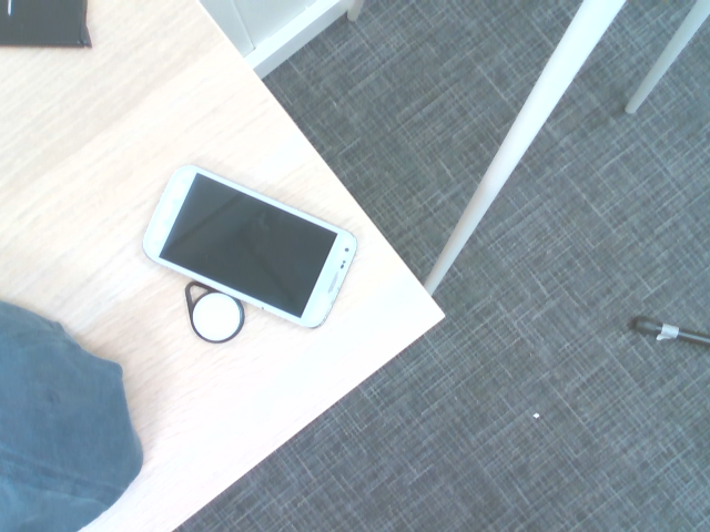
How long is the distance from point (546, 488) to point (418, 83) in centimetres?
71.3

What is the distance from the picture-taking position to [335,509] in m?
1.110

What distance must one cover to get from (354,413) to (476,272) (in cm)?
31.3

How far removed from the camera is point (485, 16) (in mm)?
1179

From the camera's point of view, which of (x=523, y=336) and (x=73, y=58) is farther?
(x=523, y=336)

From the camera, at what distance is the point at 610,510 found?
111.1cm

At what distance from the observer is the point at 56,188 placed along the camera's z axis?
1.464ft

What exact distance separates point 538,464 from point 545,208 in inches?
16.74

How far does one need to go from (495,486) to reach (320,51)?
794mm

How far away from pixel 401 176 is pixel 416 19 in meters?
0.277

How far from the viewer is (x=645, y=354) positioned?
112.6 cm

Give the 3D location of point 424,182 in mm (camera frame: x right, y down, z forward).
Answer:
(117, -134, 1160)

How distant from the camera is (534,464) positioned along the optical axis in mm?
1115

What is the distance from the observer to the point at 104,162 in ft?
1.467

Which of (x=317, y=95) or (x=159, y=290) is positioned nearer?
(x=159, y=290)

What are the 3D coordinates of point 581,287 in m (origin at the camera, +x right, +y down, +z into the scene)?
(0.377, 0.047, 1.132)

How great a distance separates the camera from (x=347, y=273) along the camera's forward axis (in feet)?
1.445

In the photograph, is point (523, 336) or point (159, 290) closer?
point (159, 290)

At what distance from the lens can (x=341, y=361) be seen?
436 millimetres

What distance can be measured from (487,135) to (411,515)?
2.140ft

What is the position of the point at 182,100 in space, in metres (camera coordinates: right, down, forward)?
(-0.115, -0.106, 0.449)
